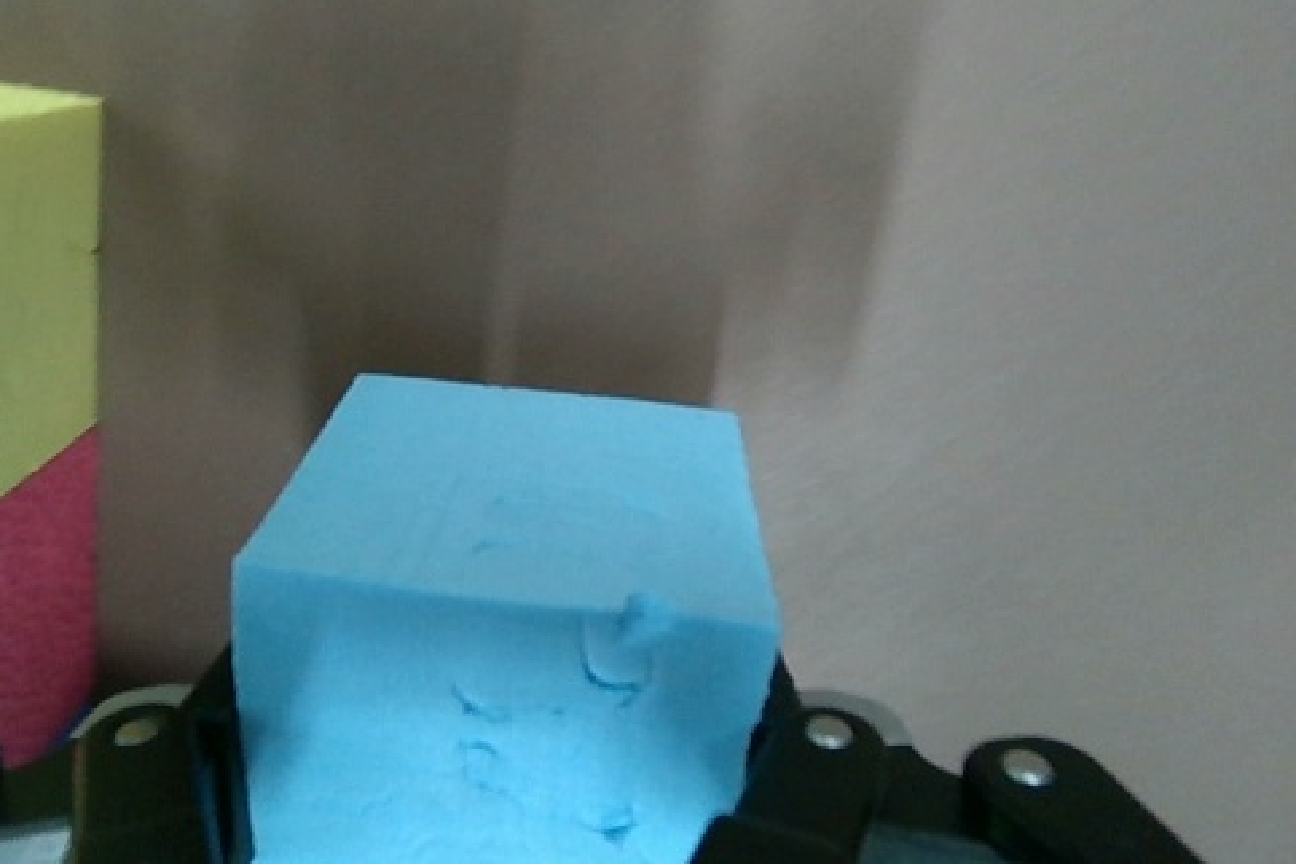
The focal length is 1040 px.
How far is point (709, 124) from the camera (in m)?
0.170
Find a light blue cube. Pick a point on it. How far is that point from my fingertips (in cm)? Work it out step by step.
Where the fingertips would meet: pixel (511, 670), depth: about 16.4 cm
Light blue cube: pixel (505, 607), depth: about 11.4 cm
Forward = object depth - fingertip depth = 11.4 - 16.4 = -5.0 cm
Right of the fingertips: about 0.3 cm
Down from the fingertips: about -2.6 cm
Straight-line distance = sqrt(forward^2 + right^2 + down^2) = sqrt((-5.0)^2 + 0.3^2 + (-2.6)^2) = 5.6 cm
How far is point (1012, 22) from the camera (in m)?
0.162
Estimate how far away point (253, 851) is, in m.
0.121
